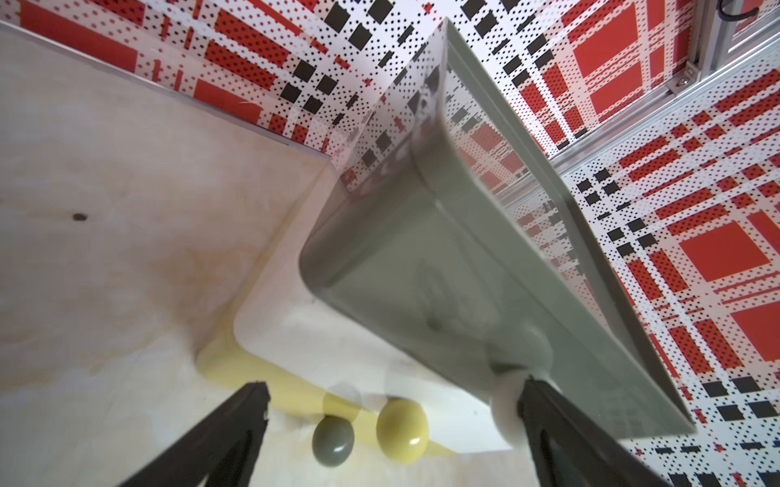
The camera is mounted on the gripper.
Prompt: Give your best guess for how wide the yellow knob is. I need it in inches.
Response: roughly 1.1in

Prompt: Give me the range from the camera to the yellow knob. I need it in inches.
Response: roughly 5.6in

